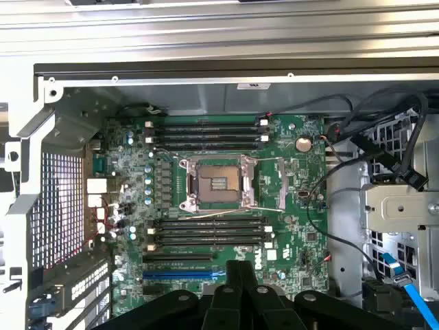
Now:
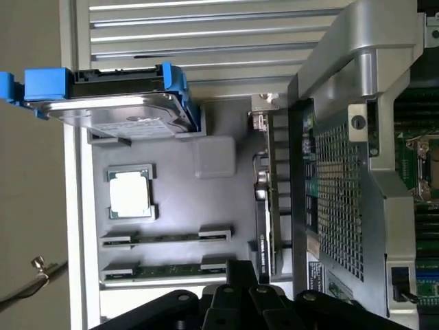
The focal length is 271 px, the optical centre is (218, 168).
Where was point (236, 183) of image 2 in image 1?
hidden
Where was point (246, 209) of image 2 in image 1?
hidden
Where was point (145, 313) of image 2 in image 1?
on the gripper
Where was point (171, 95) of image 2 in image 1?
out of view
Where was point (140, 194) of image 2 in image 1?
out of view
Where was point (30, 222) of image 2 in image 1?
out of view
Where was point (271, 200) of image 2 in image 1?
hidden
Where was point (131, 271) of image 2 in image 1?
out of view
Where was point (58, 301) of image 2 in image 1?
out of view
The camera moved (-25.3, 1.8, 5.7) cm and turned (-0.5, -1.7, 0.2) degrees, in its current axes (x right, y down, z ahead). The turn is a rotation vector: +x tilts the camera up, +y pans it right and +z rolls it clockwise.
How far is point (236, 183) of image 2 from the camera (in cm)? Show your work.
In image 1: hidden, so can't triangulate
Depth by eye ≈ 31.8 cm
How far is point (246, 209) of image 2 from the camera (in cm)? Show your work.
In image 1: hidden, so can't triangulate
Depth by eye ≈ 31.7 cm
